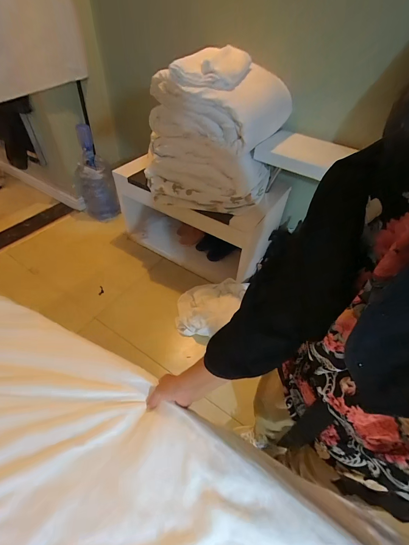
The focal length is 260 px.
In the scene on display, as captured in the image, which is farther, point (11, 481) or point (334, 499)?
point (11, 481)

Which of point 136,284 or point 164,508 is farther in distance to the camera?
point 136,284

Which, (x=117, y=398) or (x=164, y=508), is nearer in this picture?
(x=164, y=508)

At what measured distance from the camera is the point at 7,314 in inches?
30.47

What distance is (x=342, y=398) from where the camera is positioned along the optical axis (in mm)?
260

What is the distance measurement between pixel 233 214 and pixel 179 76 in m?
0.606

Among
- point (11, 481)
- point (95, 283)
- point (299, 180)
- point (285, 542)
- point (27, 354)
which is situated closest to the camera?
point (285, 542)

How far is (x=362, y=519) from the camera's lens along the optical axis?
390mm

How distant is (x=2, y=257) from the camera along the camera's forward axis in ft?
5.203

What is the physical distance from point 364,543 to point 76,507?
1.502 ft

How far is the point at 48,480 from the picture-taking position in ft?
1.552

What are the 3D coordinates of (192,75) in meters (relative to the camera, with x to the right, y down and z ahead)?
(-0.046, -0.785, 1.027)

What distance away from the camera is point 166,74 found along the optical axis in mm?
1069

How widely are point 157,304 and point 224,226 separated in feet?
1.990

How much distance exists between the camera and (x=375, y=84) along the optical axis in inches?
39.84

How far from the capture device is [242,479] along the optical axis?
41.4cm

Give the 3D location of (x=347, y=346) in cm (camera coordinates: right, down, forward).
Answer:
(12.0, 6.2, 21.5)

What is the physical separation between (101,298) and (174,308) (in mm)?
427

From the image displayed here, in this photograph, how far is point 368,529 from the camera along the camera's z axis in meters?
0.378

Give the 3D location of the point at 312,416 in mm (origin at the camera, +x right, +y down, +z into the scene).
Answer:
(156, 207, 369)

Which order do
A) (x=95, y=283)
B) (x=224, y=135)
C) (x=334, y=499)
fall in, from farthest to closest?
(x=95, y=283) > (x=224, y=135) > (x=334, y=499)

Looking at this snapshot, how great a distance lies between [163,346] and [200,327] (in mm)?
215

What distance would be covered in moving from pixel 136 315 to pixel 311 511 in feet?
3.879
